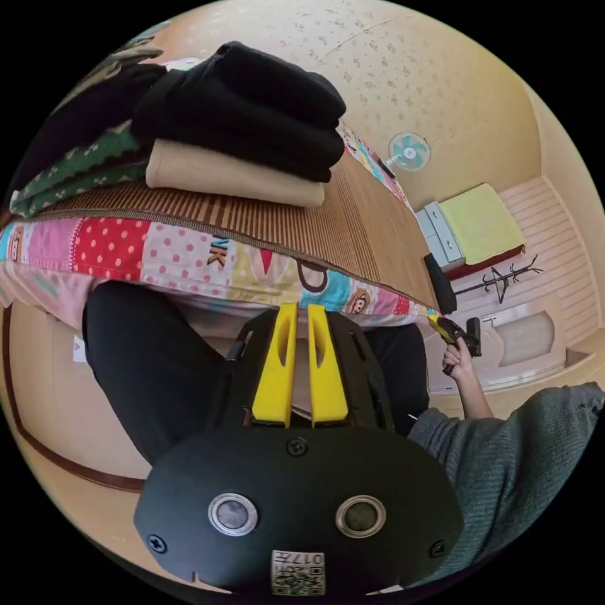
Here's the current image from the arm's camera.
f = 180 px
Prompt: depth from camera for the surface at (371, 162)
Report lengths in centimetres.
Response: I'd estimate 106.1 centimetres.

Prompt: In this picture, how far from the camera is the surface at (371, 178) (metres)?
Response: Somewhere near 0.864 metres.

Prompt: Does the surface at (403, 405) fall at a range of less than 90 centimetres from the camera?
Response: yep

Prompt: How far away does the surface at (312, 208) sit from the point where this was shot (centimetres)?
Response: That's 38.9 centimetres.

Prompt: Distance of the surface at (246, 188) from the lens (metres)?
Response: 0.232 metres.

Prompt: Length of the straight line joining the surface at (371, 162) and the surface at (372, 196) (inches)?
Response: It's about 28.0 inches.

